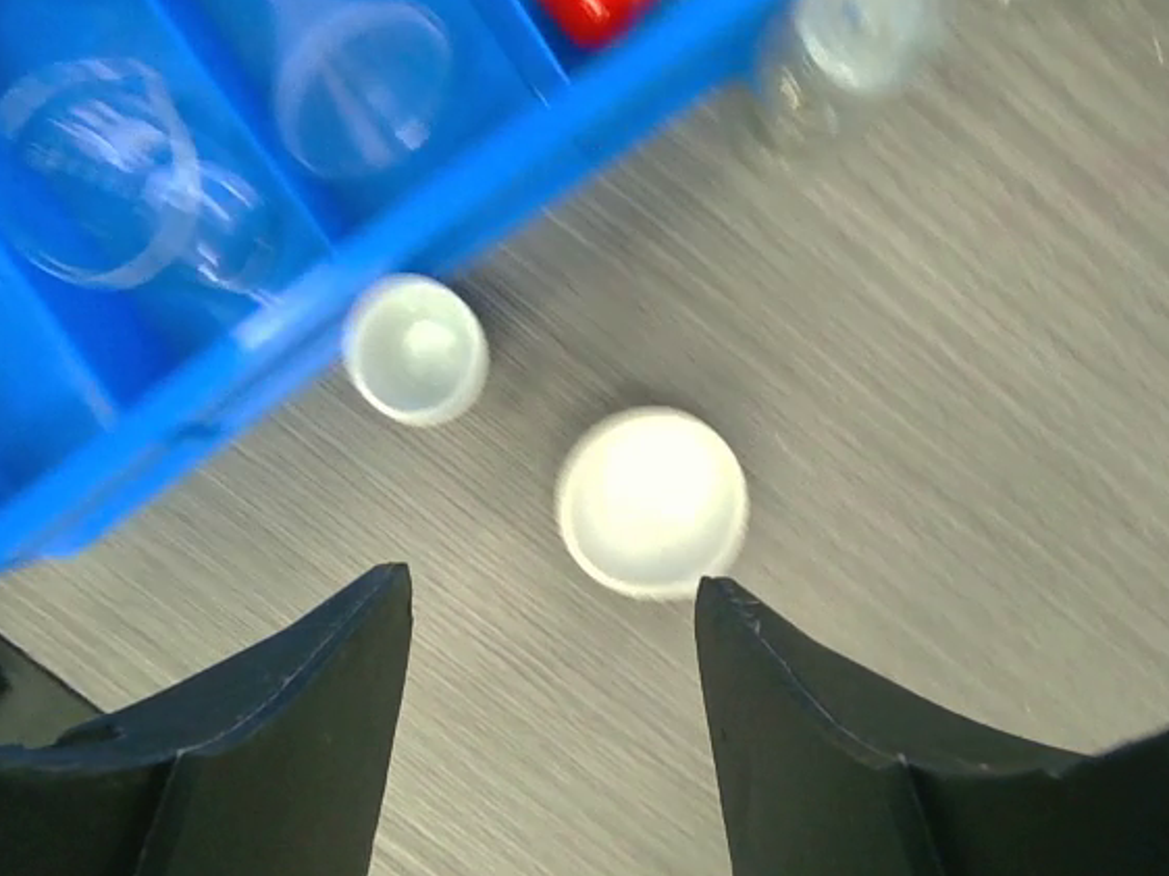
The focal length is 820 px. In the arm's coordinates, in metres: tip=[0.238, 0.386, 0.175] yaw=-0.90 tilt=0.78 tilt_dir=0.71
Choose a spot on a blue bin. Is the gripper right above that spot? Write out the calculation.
Blue bin: at (55, 398)
Where the gripper would land: (571, 512)
Error right in the image ≈ -0.195 m
Error up in the image ≈ 0.040 m
Image right, in the arm's axes = (cos(yaw), sin(yaw)) = (cos(-0.90), sin(-0.90)) = (0.622, -0.783)
Image up, in the arm's axes = (-sin(yaw), cos(yaw)) = (0.783, 0.622)
Move = error right × image right + error up × image up = -0.195 × (0.622, -0.783) + 0.040 × (0.783, 0.622) = (-0.090, 0.178) m
New position = tip + move = (0.238, 0.386) + (-0.090, 0.178) = (0.148, 0.564) m
Distance to move = √((-0.090)² + 0.178²) = 0.199 m
Lined up (within 0.02 m)? 0.199 ≥ 0.02, so no
